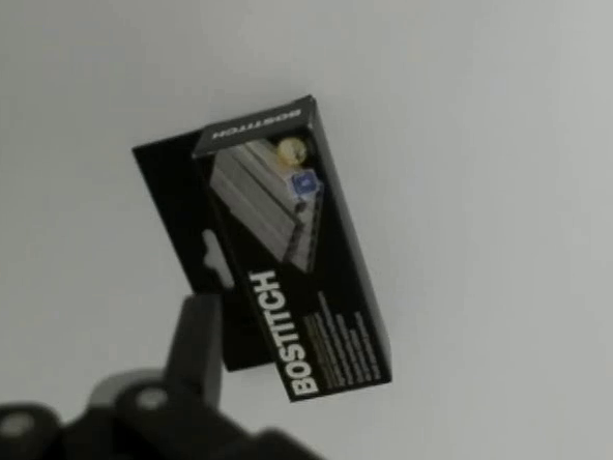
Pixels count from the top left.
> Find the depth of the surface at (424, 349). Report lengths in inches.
about 12.6in
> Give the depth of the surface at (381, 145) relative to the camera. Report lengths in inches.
about 11.0in
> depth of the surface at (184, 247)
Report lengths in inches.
about 12.0in
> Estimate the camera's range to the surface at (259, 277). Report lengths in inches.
about 10.7in
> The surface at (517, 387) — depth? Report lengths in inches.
about 12.8in
